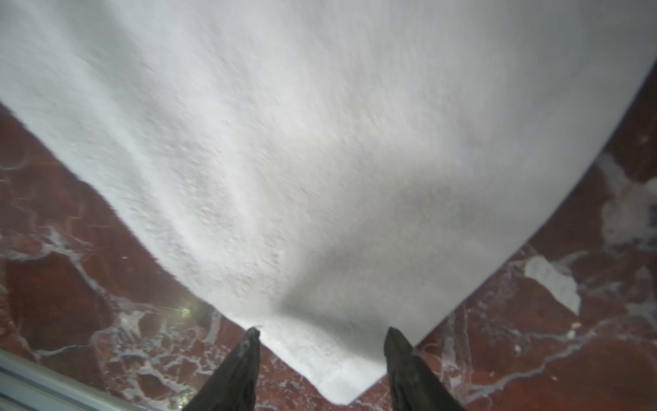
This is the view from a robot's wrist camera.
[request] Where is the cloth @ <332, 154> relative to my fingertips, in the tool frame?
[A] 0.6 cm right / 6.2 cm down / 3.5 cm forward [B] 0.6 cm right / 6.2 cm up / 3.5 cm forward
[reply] B
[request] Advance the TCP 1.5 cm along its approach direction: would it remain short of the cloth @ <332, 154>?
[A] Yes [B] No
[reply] A
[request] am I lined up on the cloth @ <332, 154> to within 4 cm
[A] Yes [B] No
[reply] B
